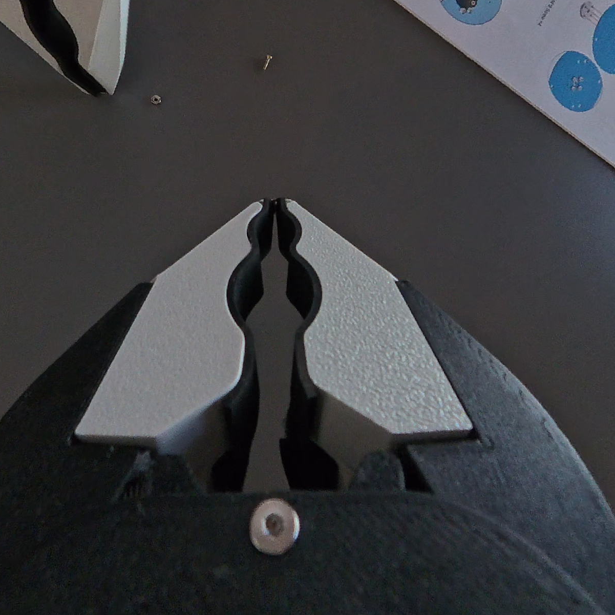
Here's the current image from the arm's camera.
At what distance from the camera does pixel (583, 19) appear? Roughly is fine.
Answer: 23 centimeters
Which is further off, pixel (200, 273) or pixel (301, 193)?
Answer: pixel (301, 193)
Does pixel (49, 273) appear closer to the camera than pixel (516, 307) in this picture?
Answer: yes
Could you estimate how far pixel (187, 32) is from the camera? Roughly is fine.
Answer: 17 centimeters
